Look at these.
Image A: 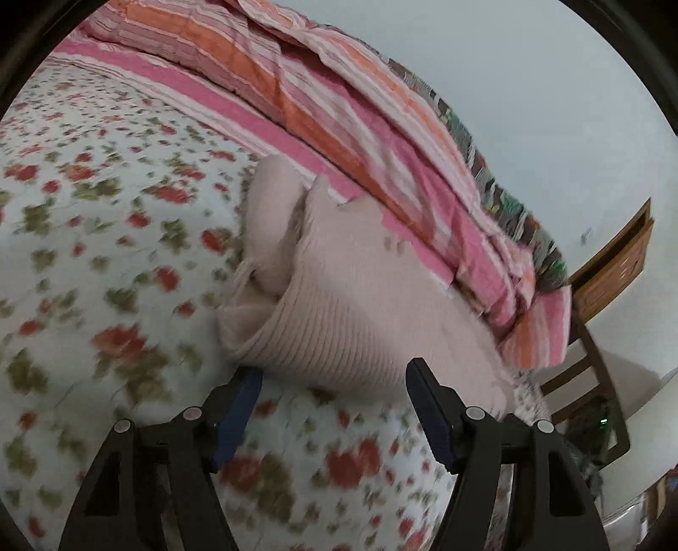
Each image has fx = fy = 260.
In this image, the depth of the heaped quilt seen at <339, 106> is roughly 0.30 metres.
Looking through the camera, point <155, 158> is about 0.14 metres away.
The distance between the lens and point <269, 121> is 0.31 metres.
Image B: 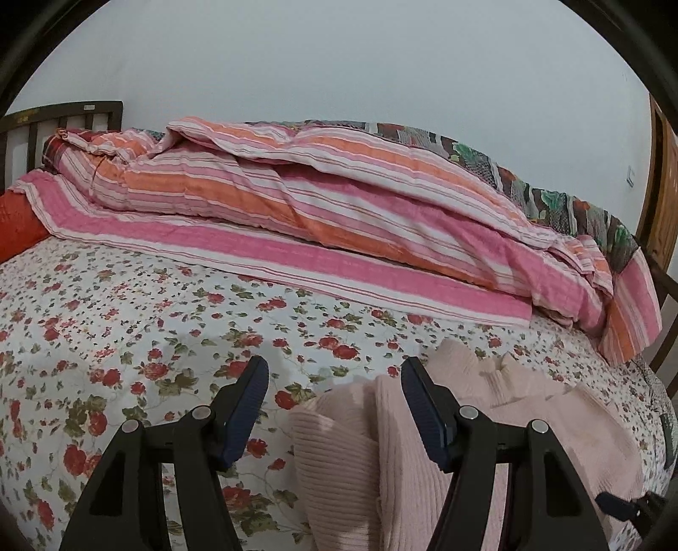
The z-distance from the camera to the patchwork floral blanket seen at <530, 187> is 0.50 metres.
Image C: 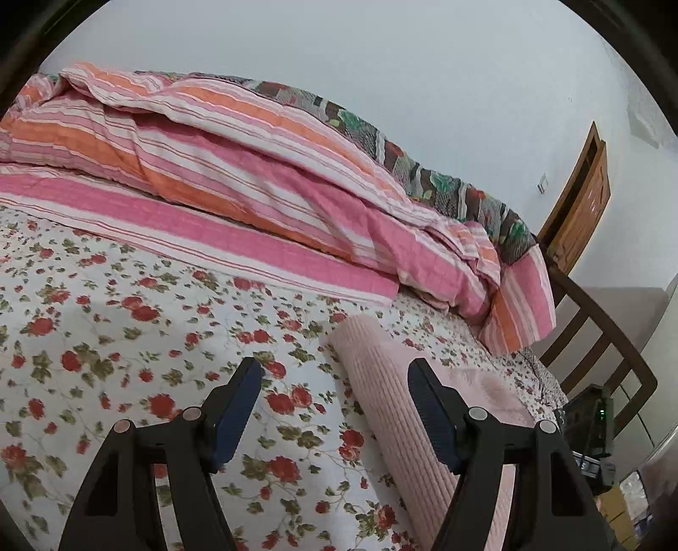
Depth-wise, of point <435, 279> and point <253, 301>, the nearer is point <253, 301>.
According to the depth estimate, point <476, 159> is 0.70 metres from the camera.
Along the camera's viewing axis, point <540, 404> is 0.41 metres out.
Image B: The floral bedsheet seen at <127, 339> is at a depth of 0.18 metres.
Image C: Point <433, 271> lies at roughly 0.49 metres from the camera.
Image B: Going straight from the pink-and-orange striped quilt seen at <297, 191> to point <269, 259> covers 0.11 metres.
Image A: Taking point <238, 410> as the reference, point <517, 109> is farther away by 0.37 metres.
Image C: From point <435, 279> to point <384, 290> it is 0.12 metres.
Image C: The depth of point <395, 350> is 0.24 metres.
